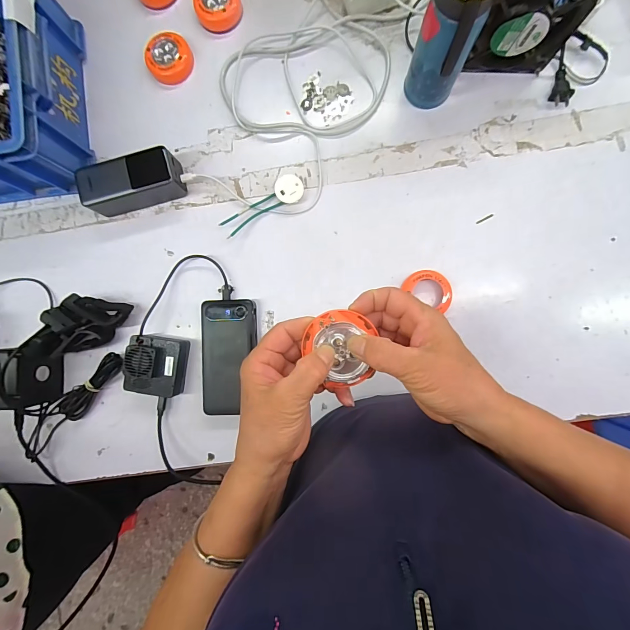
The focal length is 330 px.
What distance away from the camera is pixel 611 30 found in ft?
1.51

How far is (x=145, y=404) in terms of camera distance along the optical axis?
47.0 cm

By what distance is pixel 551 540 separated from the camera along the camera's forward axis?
17.1 cm

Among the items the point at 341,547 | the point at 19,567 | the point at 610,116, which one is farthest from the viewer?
the point at 610,116

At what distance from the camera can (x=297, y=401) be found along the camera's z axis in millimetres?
236

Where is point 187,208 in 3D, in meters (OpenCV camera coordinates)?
(-0.188, -0.158, 0.491)

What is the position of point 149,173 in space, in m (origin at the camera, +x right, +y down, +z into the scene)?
(-0.222, -0.190, 0.447)

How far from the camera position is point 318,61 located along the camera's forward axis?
0.48 metres

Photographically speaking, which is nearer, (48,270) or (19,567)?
(19,567)

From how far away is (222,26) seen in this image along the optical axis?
48.9 centimetres

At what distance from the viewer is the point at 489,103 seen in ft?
1.52

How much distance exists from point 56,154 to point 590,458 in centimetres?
65.1

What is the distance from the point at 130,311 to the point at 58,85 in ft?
1.07

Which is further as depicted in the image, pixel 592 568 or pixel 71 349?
pixel 71 349

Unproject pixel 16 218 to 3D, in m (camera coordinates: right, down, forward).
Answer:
(-0.462, -0.149, 0.514)

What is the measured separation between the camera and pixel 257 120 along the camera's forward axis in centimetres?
48.5

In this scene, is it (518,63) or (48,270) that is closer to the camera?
(518,63)

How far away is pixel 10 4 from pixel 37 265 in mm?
320

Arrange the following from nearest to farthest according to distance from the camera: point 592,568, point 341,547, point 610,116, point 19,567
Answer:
1. point 592,568
2. point 341,547
3. point 19,567
4. point 610,116

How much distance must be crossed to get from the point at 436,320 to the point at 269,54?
476mm

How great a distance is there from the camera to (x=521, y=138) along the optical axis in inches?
18.14

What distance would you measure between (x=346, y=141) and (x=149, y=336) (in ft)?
1.29

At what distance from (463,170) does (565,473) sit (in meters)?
0.39
